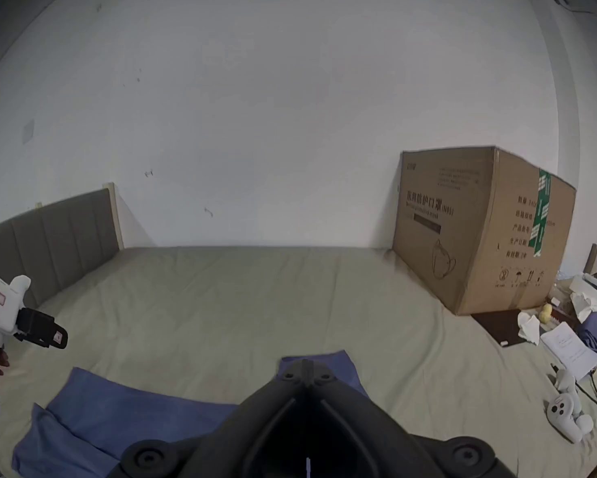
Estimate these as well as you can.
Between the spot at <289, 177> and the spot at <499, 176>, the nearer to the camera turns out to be the spot at <499, 176>.
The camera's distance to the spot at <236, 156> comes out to 39.4 inches.
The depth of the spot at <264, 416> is 2.4 inches.
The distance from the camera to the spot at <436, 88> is 34.7 inches.
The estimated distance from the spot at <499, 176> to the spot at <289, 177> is 32.5 inches.
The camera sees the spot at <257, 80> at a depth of 35.4 inches.
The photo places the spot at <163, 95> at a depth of 35.1 inches.
